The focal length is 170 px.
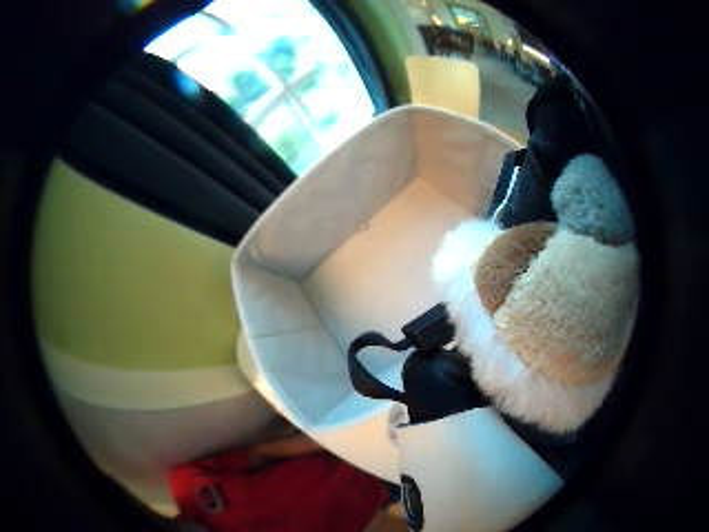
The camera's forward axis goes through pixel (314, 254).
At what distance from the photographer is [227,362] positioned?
0.373 meters

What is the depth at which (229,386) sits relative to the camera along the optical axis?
1.025ft

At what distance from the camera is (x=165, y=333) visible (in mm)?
249

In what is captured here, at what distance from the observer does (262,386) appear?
1.073 feet

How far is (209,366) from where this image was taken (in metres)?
0.329

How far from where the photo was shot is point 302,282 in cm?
35.1

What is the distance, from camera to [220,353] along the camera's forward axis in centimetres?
35.8

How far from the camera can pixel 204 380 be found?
11.35 inches

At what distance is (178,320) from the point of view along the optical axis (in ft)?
0.895
